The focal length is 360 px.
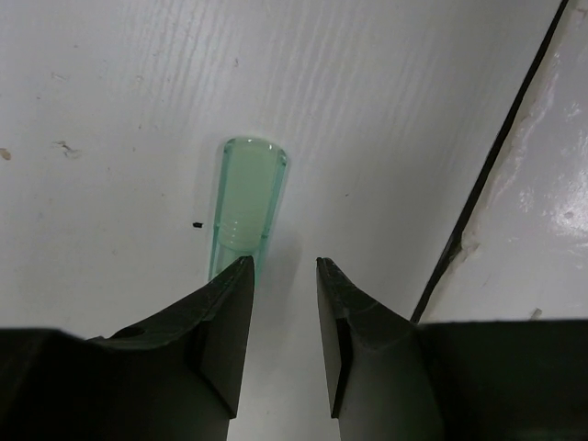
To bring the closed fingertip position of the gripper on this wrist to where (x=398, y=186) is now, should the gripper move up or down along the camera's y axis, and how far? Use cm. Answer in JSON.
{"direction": "up", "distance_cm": 3.5}

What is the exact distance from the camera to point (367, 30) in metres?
0.149

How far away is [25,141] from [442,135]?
0.608 feet

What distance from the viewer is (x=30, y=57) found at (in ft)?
0.481

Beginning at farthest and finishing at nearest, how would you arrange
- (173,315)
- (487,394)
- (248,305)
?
(248,305) → (173,315) → (487,394)

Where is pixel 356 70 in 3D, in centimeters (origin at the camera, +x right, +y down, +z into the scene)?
(2.5, -6.6, 15.3)

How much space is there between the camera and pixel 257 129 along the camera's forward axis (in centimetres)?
15.8

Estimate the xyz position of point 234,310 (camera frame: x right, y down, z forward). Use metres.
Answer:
(-0.020, 0.027, 0.113)

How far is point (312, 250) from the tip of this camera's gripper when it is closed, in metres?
0.030

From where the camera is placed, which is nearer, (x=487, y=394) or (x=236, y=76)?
(x=487, y=394)

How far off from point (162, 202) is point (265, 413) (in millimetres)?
132

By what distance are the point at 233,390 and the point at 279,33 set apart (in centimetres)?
13.6

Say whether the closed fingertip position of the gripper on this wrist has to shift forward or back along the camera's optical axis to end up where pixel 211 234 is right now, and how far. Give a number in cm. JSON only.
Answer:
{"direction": "forward", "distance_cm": 2.2}

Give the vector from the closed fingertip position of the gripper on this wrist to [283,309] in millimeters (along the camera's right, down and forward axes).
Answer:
(-1, 27, 35)

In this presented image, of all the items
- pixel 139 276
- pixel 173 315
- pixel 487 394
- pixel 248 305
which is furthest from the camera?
pixel 139 276

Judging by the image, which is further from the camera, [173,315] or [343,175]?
[343,175]

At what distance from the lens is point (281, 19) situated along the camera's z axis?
0.146 m

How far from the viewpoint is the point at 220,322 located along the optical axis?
92 mm

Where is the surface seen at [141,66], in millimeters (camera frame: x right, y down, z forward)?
(-65, -67, 149)

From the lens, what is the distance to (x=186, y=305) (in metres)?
0.094

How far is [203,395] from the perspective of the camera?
7.7 centimetres

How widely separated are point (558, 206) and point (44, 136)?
0.240m

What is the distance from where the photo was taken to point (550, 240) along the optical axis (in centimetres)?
17.8

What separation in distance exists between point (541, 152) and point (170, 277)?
0.186 m

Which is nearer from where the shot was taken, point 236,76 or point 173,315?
point 173,315

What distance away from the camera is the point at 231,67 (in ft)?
0.495

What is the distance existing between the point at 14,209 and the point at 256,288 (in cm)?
11.8
